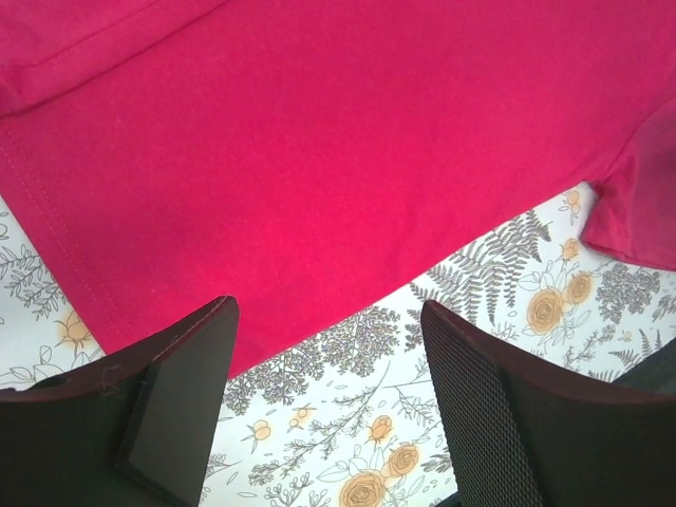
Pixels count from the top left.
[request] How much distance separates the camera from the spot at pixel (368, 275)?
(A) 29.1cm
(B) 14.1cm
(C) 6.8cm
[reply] (A) 29.1cm
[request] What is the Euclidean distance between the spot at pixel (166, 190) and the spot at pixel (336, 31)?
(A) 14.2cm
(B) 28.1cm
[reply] (A) 14.2cm
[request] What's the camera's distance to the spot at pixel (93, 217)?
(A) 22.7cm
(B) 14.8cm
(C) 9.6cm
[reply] (A) 22.7cm
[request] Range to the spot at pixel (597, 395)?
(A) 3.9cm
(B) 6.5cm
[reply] (B) 6.5cm
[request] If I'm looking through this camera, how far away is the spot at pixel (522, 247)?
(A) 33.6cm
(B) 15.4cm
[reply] (A) 33.6cm
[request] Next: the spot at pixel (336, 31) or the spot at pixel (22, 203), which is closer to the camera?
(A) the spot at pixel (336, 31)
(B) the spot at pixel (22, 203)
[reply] (B) the spot at pixel (22, 203)
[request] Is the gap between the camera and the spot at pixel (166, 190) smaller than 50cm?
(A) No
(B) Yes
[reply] (B) Yes
